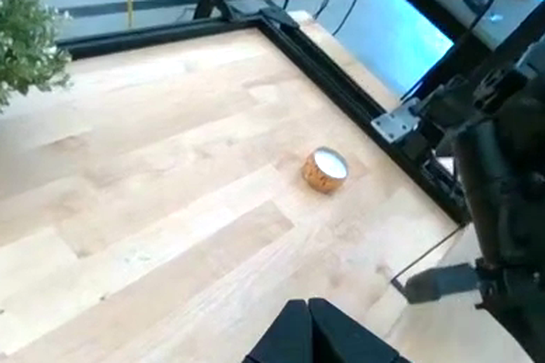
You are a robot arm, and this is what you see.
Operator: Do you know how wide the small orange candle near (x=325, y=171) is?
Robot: 63 mm.
